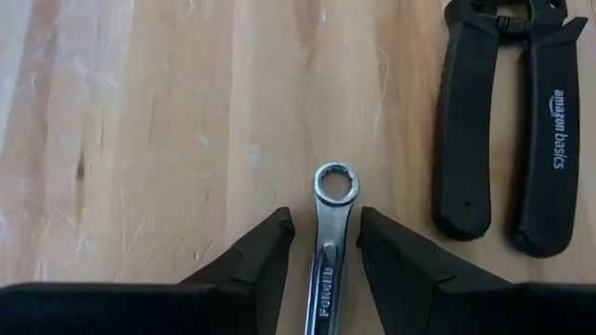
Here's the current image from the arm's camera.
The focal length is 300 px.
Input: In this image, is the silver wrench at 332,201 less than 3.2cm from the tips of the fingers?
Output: yes
